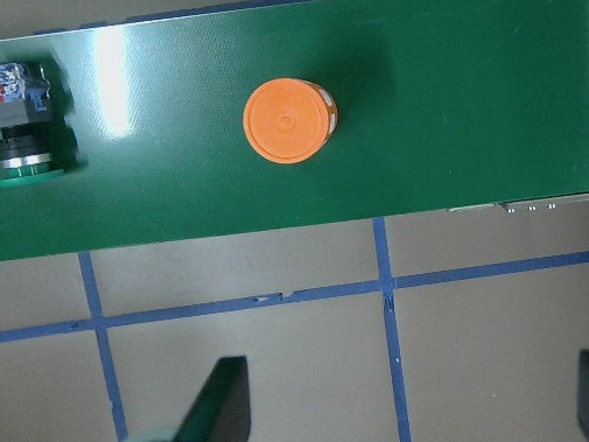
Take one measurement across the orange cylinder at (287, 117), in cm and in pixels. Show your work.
Actual size ≈ 4.7 cm
Endpoints: (258, 88), (319, 149)
Apparent size = √((319 − 258)² + (149 − 88)²) = 86 px
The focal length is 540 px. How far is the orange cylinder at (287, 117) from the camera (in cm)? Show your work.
Depth = focal length × actual size / apparent size = 540 × 4.7 / 86 = 29.5 cm
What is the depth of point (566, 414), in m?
0.475
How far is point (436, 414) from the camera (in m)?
0.474
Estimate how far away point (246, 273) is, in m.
0.454
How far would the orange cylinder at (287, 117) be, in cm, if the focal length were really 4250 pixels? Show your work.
Depth = focal length × actual size / apparent size = 4250 × 4.7 / 86 = 232.3 cm
